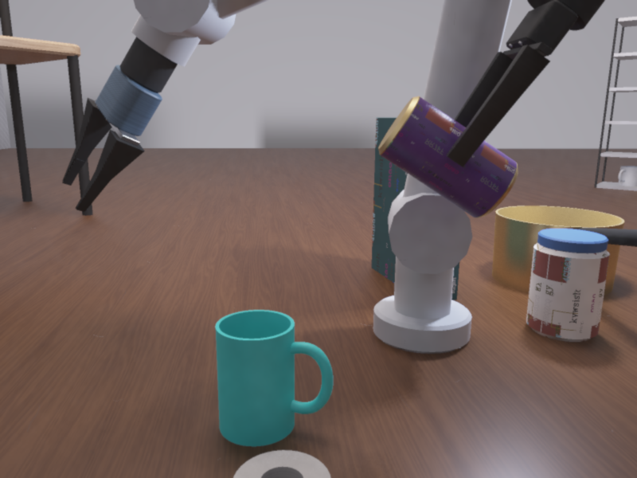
(1) I'd like the distance from the camera to the jar at pixel <568, 284>. Use meters.
Solution: Estimated at 0.635 m.
(2) Distance of the mug at pixel <262, 377> relative to the jar at pixel <568, 284> (meters)?
Solution: They're about 0.414 m apart.
(3) Say the depth of the can at pixel <431, 165>. Use meters.
Solution: Approximately 0.479 m.
(4) I need to know which is nearer the camera, the mug at pixel <262, 377> or the spot at pixel <232, 236>.
Solution: The mug at pixel <262, 377> sits closer.
(5) What's the depth to the spot at pixel <251, 443> (meters)?
Solution: That's 0.440 m.
